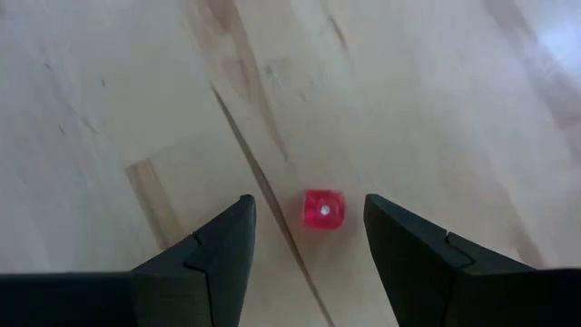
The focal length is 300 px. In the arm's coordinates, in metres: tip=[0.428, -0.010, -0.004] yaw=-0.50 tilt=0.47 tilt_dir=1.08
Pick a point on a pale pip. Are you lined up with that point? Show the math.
Pale pip: pixel (323, 211)
Spot straight below the gripper: (318, 212)
Gap right in the image ≈ 0.002 m
Gap up in the image ≈ 0.001 m
Image right, in the arm's axes = (cos(yaw), sin(yaw)) = (cos(-0.50), sin(-0.50)) = (0.878, -0.479)
Image up, in the arm's axes = (-sin(yaw), cos(yaw)) = (0.479, 0.878)
Move = gap right * image right + gap up * image up = 0.002 * (0.878, -0.479) + 0.001 * (0.479, 0.878) = (0.002, 0.000) m
New position = tip + move = (0.428, -0.010) + (0.002, 0.000) = (0.430, -0.010) m
Distance to move = sqrt(0.002^2 + 0.000^2) = 0.002 m
Lined up (within 0.02 m)? 0.002 < 0.02, so yes
